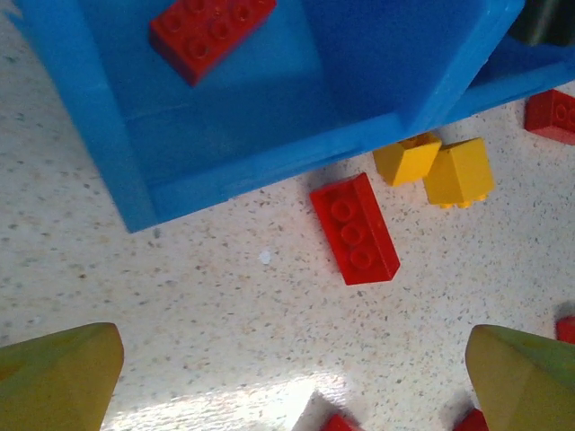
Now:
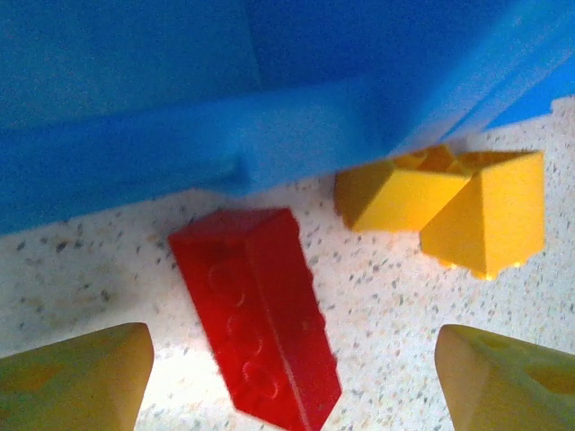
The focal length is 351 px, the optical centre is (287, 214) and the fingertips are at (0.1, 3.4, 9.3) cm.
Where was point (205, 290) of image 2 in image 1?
[329, 218]
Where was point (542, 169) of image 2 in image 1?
[484, 145]
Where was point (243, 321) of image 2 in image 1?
[351, 225]
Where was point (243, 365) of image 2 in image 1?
[350, 254]
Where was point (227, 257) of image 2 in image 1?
[341, 196]
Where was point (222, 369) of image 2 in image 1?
[337, 262]
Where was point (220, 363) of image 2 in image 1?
[336, 258]
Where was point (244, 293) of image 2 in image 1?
[352, 211]
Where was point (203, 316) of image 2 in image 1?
[327, 233]
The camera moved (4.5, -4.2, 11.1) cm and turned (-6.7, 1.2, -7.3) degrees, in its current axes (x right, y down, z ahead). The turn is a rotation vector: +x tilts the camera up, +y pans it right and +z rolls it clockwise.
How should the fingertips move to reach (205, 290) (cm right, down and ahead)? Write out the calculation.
Match in image 1: (329, 218)
Lens distortion: small
With the camera's turn undone = (329, 218) rotated by (6.7, -1.2, 7.3) degrees = (324, 182)
Disparity in x = 324 - 205 = 119 px
Pixels from centre = 324 - 287 = 37 px
Depth = (focal length * move right - pixels from centre * move ahead) / disparity = (351 * 4.5 - 37 * 11.1) / 119 = (1579.5 - 410.7) / 119 = 1168.8 / 119 = 9.8 cm
Right of the camera = (x - centre x) * depth / focal length = (205 - 287) * 9.8 / 351 = -2.3 cm
Down from the camera = (y - centre y) * depth / focal length = (290 - 214) * 9.8 / 351 = 2.1 cm
Offset = (right, down, depth) - fingertips = (-2.3, 2.1, 9.8) - (0.1, 3.4, 9.3) = (-2.4, -1.3, 0.5) cm
Between the fingers? maybe
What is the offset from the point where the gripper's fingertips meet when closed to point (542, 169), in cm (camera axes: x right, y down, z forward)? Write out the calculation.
Match in image 1: (484, 145)
Lens distortion: small
With the camera's turn undone = (484, 145) rotated by (6.7, -1.2, 7.3) degrees = (489, 128)
Disparity in x = 489 - 542 = -53 px
Pixels from centre = 489 - 287 = 202 px
Depth = (focal length * move right - pixels from centre * move ahead) / disparity = (351 * 4.5 - 202 * 11.1) / (-53) = (1579.5 - 2242.2) / (-53) = -662.7 / (-53) = 12.5 cm
Right of the camera ≈ 9.2 cm
Down from the camera ≈ -1.7 cm
Offset = (right, down, depth) - fingertips = (9.2, -1.7, 12.5) - (0.1, 3.4, 9.3) = (9.1, -5.1, 3.2) cm
Between the fingers? no
